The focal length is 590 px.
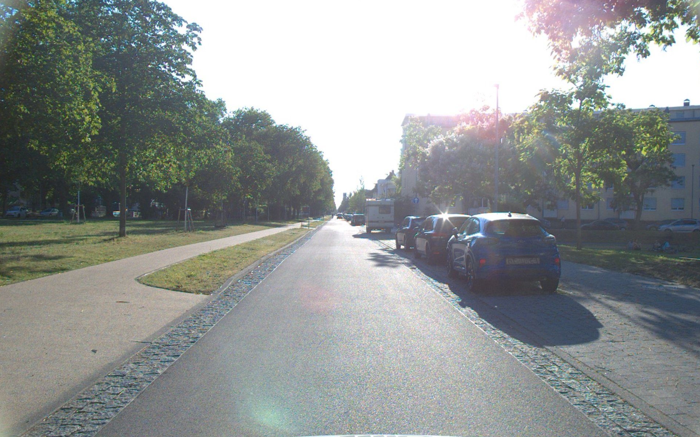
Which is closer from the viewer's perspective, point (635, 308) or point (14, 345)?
point (14, 345)

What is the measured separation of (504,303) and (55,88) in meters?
9.79

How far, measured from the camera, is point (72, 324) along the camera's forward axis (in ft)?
25.7

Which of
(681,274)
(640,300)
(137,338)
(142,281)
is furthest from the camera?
(681,274)

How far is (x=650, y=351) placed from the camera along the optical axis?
266 inches

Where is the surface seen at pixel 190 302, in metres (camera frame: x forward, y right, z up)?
(10.21, -2.73, -1.38)

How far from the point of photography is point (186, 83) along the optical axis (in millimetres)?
25028

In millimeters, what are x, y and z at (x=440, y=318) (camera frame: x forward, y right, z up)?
(8805, 1350, -1422)

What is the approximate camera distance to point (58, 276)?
12.2 metres

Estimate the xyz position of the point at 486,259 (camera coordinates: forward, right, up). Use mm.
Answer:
(11546, 2668, -758)

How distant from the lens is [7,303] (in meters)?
9.02

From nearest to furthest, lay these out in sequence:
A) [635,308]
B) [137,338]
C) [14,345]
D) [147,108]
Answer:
1. [14,345]
2. [137,338]
3. [635,308]
4. [147,108]

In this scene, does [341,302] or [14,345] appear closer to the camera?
[14,345]

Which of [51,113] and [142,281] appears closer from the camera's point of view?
[142,281]

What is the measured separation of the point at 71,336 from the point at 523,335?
5707 mm

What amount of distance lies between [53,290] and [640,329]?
9.42 meters

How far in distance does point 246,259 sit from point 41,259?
18.5ft

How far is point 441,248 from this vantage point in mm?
17554

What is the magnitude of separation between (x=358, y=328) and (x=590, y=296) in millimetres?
5207

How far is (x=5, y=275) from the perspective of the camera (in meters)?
11.6

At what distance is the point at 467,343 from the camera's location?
724 cm

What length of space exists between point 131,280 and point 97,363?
245 inches

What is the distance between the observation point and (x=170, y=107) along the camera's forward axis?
2177 centimetres
